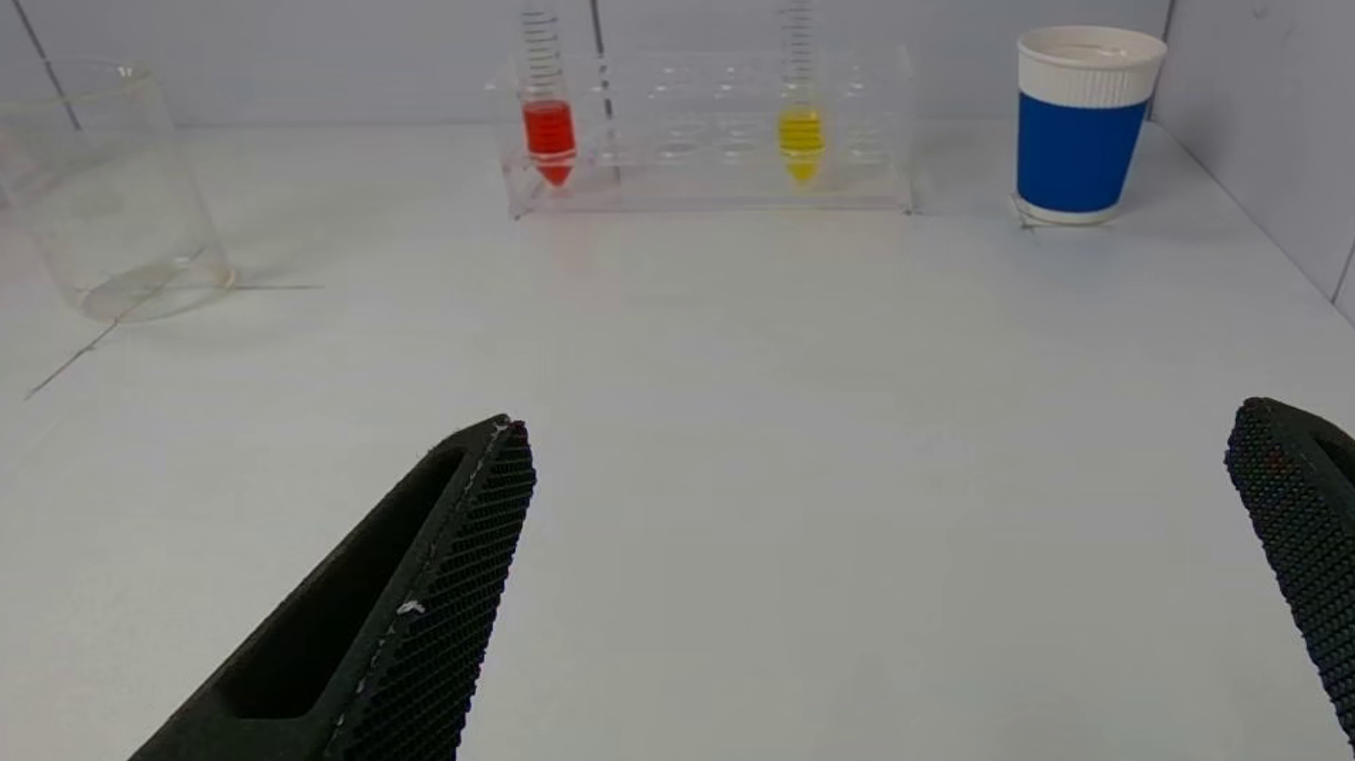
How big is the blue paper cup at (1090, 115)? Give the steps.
Real size ≈ 11.1 cm
Edges: (1088, 224), (1092, 26)
Apparent size = sqrt((1092 - 1088)^2 + (224 - 26)^2) = 198 px
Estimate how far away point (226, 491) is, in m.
0.338
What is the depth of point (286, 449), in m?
0.359
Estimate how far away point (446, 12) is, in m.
0.634
